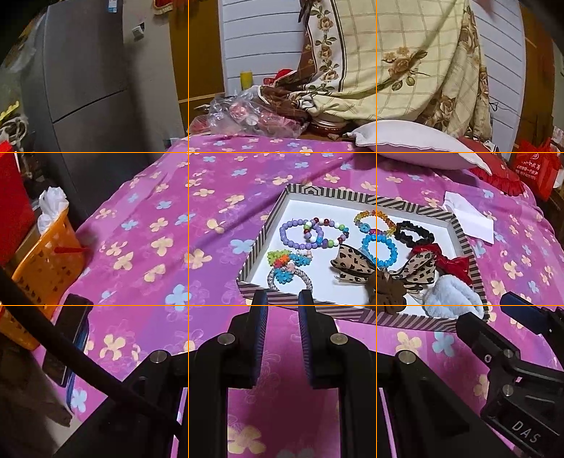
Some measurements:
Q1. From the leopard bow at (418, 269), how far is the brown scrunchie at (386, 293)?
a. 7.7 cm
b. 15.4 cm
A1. a

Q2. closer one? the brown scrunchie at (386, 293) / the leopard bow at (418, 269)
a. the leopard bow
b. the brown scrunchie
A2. b

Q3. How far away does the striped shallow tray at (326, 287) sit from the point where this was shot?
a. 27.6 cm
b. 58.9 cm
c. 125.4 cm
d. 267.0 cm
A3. a

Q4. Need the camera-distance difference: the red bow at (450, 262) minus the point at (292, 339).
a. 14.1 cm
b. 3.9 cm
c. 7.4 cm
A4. b

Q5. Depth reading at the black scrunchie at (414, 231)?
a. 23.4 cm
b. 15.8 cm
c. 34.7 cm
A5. c

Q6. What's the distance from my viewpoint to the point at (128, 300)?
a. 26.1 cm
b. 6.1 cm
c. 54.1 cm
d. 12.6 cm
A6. a

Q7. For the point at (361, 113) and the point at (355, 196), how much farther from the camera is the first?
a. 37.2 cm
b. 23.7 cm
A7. a

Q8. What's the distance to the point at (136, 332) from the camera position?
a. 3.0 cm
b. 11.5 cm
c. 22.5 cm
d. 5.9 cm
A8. c

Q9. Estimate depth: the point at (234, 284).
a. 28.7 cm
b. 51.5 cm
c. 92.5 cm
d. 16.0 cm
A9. a

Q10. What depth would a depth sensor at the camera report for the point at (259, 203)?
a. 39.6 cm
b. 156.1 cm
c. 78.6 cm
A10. a

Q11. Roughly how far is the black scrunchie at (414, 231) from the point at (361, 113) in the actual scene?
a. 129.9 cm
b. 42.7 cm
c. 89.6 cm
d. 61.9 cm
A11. d

